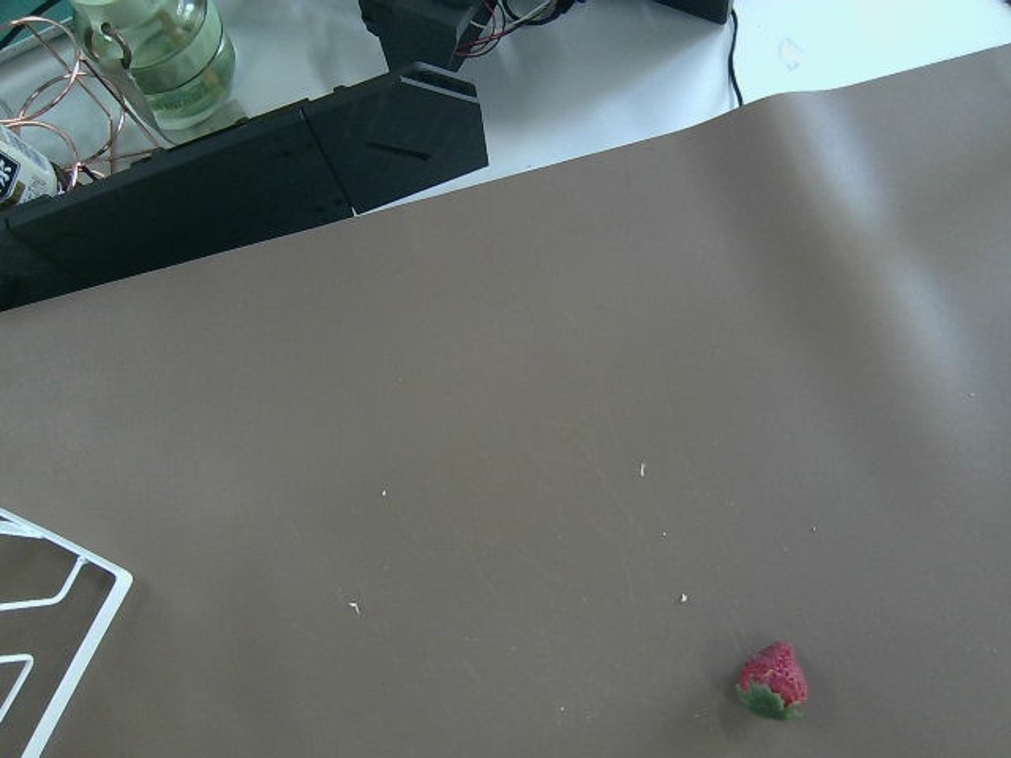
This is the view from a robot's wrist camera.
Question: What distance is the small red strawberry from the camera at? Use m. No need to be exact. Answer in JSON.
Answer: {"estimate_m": 0.35}

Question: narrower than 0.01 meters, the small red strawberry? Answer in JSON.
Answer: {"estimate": false}

